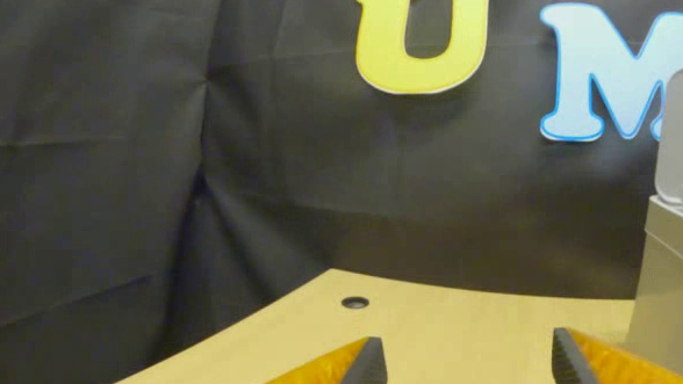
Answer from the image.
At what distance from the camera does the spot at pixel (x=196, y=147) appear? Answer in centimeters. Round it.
about 114 cm
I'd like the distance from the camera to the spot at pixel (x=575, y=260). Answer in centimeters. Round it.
about 68 cm
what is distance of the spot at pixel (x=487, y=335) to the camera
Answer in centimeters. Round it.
about 59 cm
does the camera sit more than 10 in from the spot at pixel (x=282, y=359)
yes
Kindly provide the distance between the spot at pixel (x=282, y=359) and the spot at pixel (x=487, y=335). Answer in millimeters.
about 365 mm
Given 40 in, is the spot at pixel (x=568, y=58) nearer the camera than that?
yes
